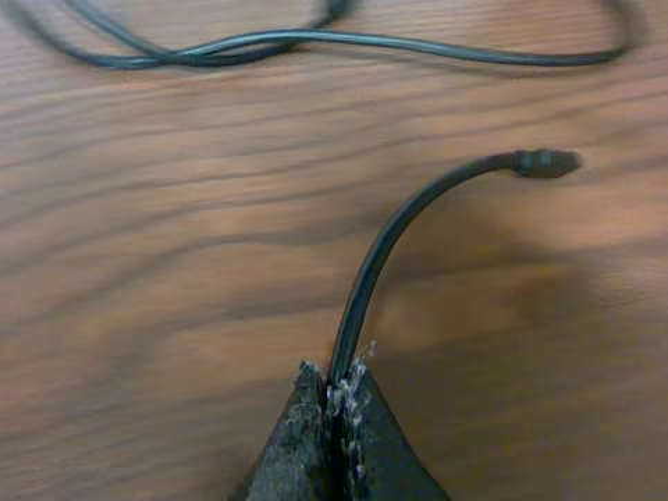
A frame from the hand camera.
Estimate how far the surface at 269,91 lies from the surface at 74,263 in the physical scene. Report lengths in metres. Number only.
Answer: 0.091
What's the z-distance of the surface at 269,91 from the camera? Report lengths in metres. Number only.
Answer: 0.168
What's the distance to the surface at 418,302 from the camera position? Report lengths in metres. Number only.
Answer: 0.122
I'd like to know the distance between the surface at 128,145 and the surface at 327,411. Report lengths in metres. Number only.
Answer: 0.115
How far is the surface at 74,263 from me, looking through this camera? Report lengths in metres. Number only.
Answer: 0.123
